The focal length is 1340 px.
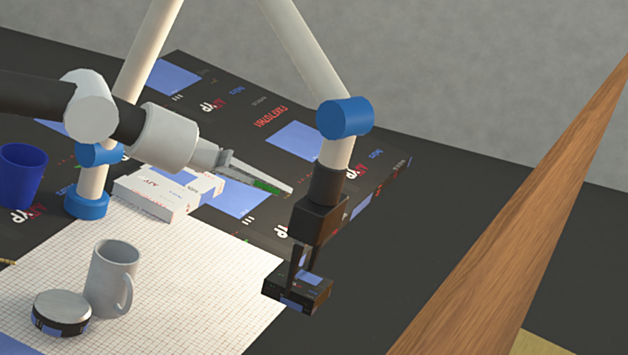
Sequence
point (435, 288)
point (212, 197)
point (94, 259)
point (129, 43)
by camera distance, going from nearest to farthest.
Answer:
1. point (94, 259)
2. point (212, 197)
3. point (435, 288)
4. point (129, 43)

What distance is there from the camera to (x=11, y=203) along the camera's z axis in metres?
2.229

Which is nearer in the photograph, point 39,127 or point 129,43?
point 39,127

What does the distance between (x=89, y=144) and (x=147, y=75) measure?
0.163 metres

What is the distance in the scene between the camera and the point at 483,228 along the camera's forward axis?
15.888ft

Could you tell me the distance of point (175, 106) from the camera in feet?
9.105

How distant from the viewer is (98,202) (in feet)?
7.438

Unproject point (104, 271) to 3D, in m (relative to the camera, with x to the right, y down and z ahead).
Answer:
(-0.313, 0.141, 2.001)

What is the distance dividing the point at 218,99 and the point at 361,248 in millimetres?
1670

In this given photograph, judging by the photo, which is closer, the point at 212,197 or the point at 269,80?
the point at 212,197

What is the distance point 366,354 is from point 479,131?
173.7cm

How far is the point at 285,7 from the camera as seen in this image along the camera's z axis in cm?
189.9

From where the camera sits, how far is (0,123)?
4.494m

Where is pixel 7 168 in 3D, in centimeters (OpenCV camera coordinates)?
(-50.2, -1.4, 219.6)

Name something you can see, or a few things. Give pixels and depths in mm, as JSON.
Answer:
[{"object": "box", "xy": [301, 288], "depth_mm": 1950}, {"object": "can", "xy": [61, 313], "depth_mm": 1954}]

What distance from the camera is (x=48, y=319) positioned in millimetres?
1943

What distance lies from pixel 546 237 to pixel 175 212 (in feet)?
2.321

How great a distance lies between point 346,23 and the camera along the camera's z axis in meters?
5.187
